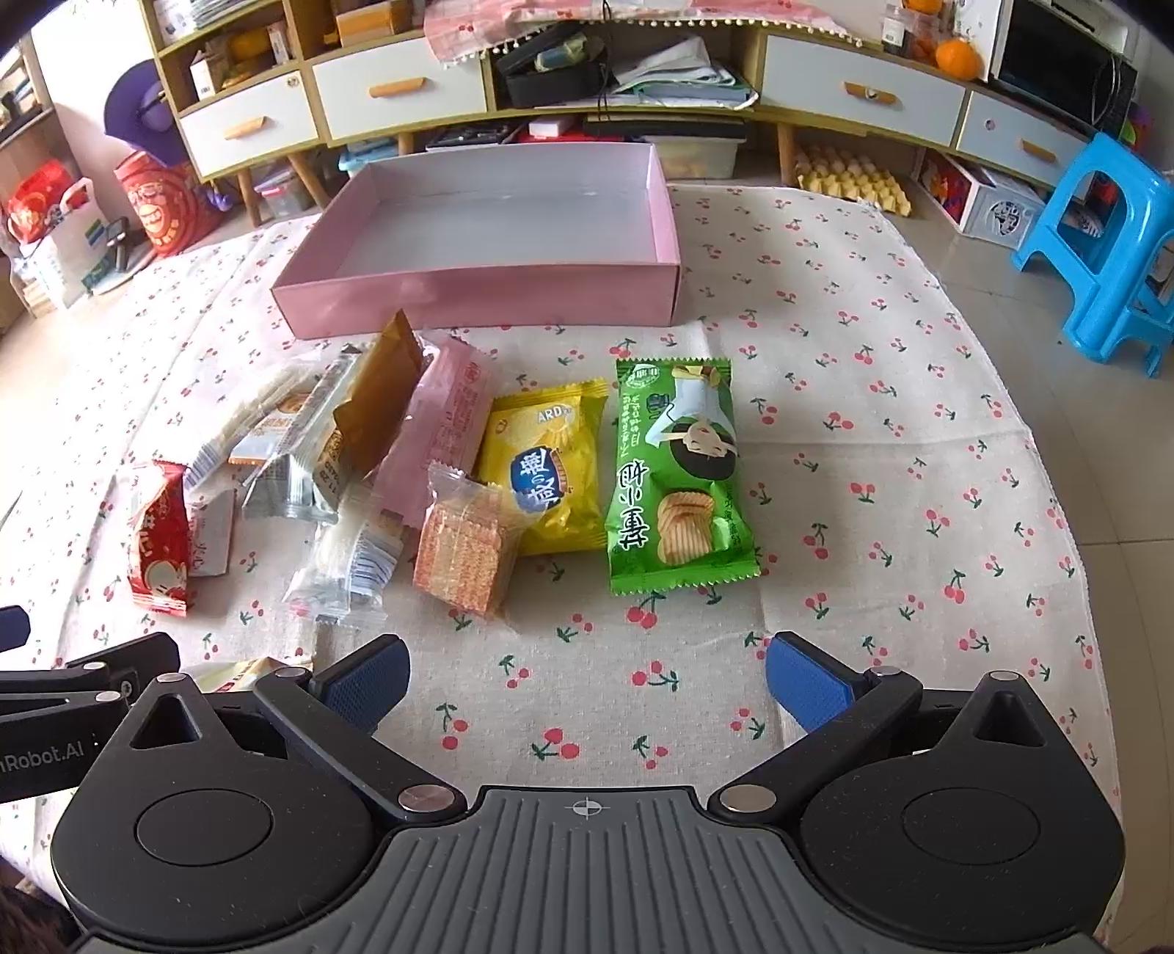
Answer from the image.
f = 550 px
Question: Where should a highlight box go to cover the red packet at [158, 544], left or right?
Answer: left

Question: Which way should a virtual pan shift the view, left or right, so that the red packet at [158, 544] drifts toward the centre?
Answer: left

